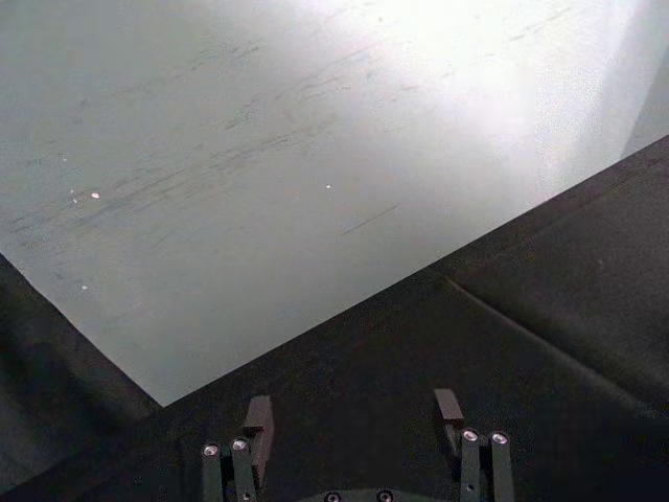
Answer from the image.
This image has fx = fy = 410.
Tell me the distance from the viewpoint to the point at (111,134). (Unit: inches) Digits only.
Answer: 22.0
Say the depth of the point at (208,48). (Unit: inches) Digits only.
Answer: 22.2
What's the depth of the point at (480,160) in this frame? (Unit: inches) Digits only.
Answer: 30.1
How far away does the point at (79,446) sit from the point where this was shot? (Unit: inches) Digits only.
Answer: 21.4
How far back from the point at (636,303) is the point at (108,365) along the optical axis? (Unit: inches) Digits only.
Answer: 10.2
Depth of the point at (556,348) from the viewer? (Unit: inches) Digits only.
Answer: 11.5
